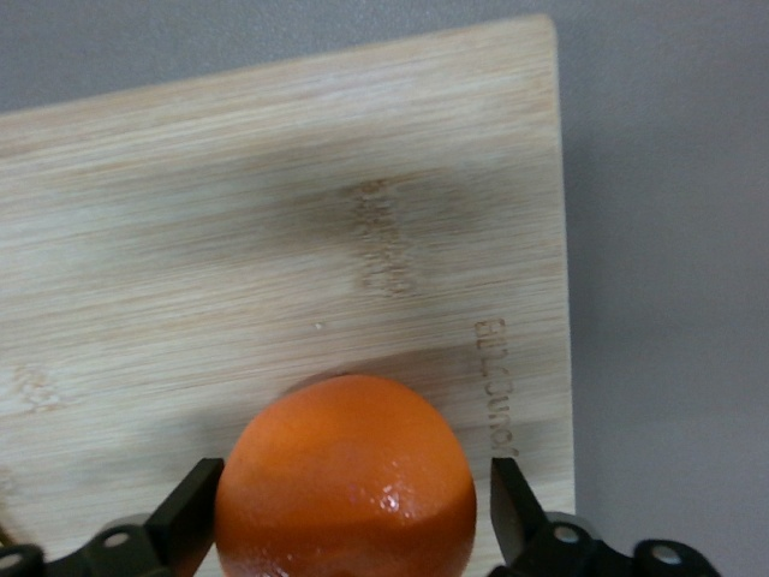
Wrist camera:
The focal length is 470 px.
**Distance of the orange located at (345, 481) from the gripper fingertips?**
50 mm

